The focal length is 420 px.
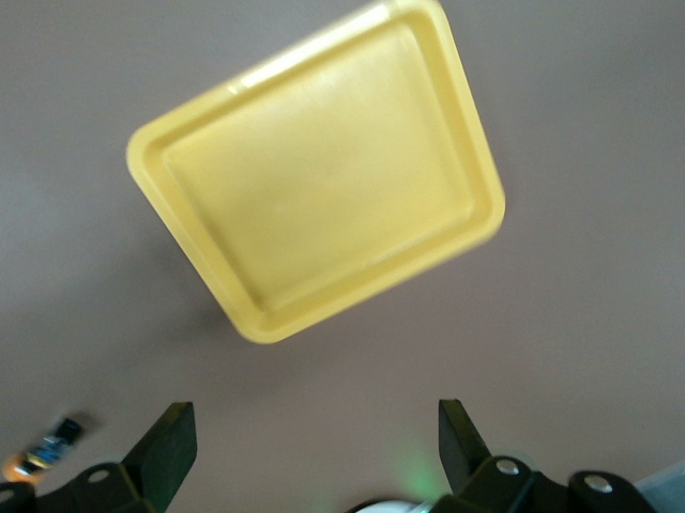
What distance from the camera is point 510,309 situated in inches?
21.25

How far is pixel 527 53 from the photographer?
0.427 m

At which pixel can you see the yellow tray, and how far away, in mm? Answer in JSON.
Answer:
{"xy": [321, 182], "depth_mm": 448}

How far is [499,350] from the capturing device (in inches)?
22.08

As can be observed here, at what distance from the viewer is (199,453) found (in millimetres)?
552

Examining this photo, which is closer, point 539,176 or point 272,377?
point 539,176

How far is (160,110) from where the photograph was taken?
39.9cm

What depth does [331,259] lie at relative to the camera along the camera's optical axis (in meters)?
0.481

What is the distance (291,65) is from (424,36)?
0.133m

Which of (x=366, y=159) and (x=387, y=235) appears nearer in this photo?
(x=366, y=159)

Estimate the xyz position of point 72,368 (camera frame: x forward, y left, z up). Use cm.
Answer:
(48.2, 32.0, -12.9)

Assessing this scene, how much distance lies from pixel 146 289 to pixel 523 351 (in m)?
0.490

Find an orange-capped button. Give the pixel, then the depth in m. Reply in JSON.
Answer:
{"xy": [44, 447], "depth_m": 0.479}

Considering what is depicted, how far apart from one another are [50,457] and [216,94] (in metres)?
0.461

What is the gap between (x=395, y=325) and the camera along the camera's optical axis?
523mm

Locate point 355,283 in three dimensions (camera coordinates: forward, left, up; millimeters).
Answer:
(478, -13, -29)

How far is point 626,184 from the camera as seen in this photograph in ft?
1.635

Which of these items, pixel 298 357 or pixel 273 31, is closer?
pixel 273 31

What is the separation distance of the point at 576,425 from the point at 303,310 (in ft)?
1.571
